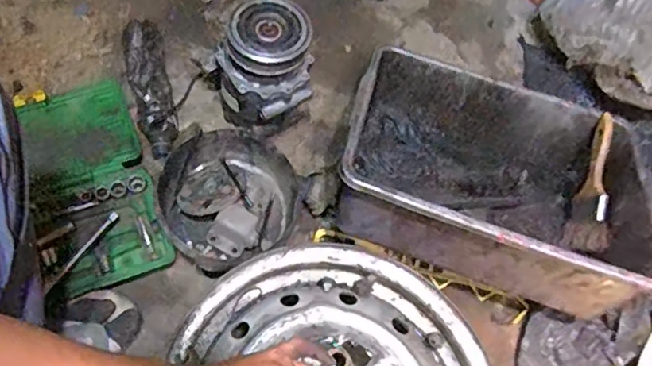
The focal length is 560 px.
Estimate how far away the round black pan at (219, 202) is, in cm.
79.2
